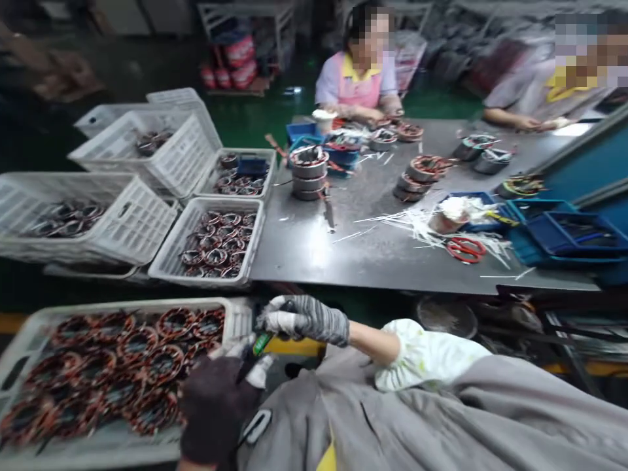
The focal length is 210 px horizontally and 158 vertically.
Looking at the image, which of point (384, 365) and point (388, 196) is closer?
point (384, 365)

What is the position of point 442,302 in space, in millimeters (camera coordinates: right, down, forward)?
(703, 486, 1202)

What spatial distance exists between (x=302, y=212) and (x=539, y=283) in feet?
2.64

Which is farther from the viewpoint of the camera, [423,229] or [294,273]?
[423,229]

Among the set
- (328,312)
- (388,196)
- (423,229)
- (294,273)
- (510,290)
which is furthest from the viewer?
(510,290)

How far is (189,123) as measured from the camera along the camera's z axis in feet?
3.57

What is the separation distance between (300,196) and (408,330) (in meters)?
0.61

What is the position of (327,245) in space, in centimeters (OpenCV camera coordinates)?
(4.0, 4.2, 67.9)

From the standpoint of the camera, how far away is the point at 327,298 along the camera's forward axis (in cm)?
118.0

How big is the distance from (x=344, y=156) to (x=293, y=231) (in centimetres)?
40.1

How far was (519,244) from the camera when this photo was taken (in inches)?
29.47

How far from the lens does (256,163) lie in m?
1.39

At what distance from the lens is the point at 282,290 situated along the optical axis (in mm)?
861

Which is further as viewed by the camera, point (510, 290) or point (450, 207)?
point (510, 290)

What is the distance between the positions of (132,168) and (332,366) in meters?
1.33

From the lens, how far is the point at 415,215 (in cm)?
80.4

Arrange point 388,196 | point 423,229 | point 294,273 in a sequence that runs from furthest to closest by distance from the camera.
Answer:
point 388,196, point 423,229, point 294,273

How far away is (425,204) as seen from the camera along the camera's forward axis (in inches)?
33.84

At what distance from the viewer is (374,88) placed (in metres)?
1.17

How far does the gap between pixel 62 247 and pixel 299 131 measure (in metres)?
1.13

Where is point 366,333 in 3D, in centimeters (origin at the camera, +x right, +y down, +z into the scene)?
(7.3, 18.3, 30.2)

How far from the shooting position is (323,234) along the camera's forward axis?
27.50 inches

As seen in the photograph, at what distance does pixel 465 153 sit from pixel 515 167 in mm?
289
